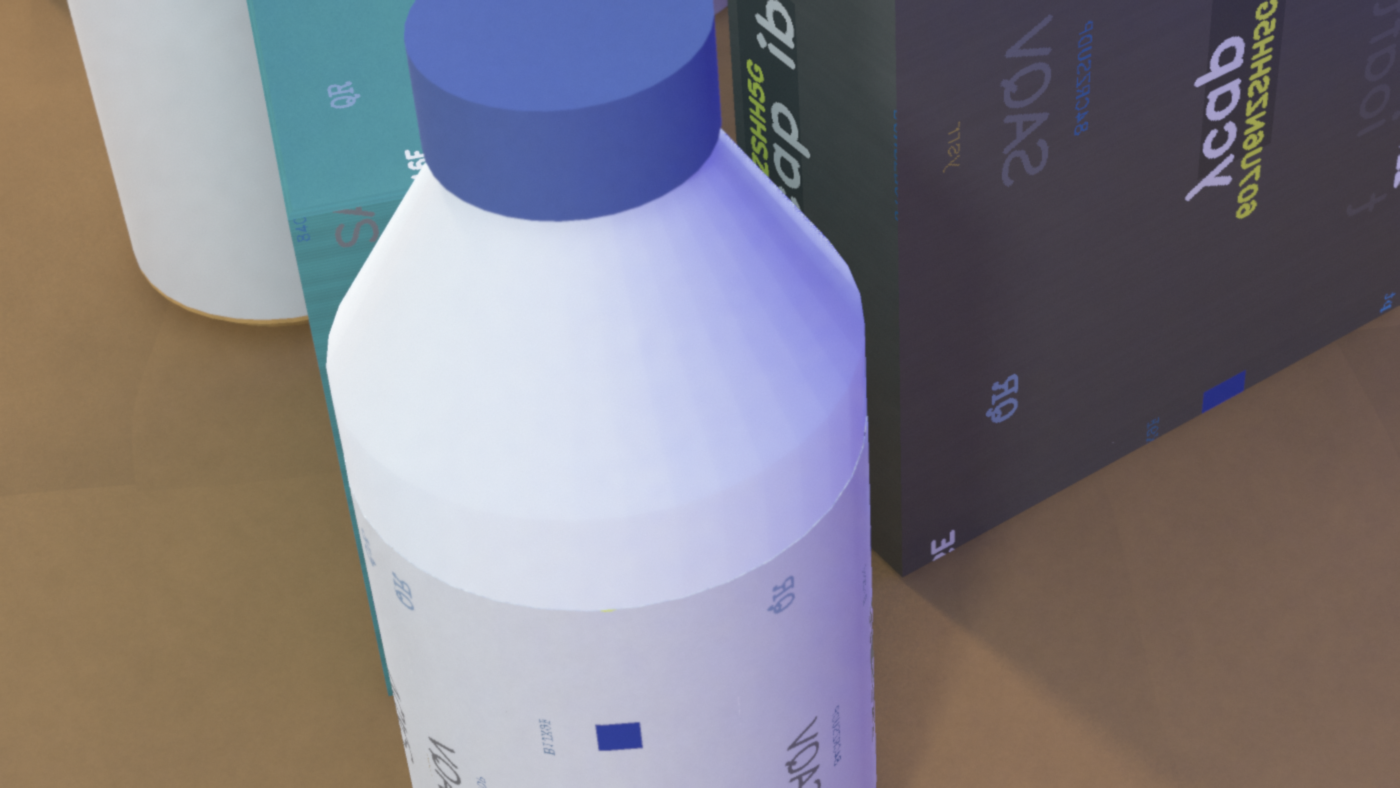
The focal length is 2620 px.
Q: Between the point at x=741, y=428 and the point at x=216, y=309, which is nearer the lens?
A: point at x=741, y=428
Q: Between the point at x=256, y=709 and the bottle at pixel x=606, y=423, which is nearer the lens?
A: bottle at pixel x=606, y=423
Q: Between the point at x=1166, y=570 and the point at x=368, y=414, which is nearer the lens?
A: point at x=368, y=414
